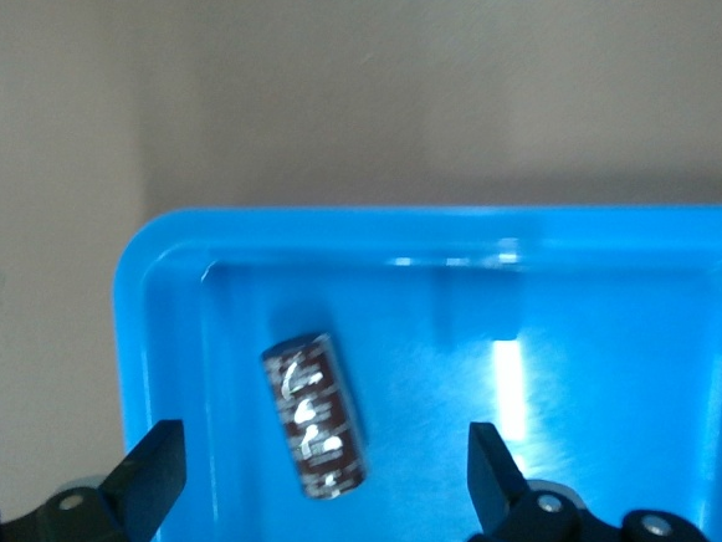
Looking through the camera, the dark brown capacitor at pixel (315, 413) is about 20 cm away.
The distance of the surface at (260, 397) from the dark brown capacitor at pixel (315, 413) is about 3 cm.
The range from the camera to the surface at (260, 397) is 22 cm.
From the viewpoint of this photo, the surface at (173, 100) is 21 cm away.
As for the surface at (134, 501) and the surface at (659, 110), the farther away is the surface at (659, 110).
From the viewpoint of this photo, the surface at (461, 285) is 20 cm away.
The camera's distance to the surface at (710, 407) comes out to 19 cm.
